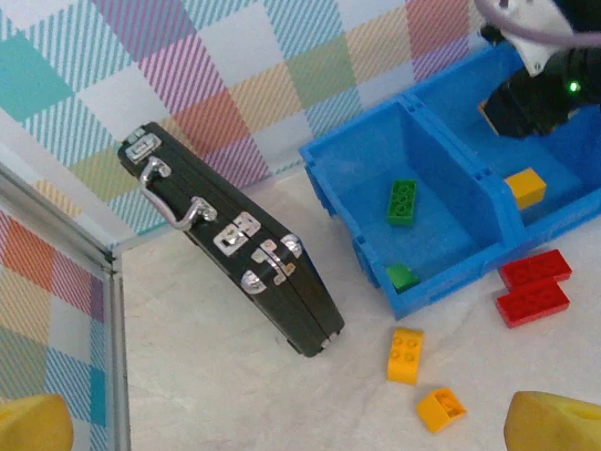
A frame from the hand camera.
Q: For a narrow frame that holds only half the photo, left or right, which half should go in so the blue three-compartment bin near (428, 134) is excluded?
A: left
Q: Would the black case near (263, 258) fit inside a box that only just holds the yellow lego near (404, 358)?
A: no
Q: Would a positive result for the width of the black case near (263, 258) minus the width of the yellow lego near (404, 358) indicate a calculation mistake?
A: no
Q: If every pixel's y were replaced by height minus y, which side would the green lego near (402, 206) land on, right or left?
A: right
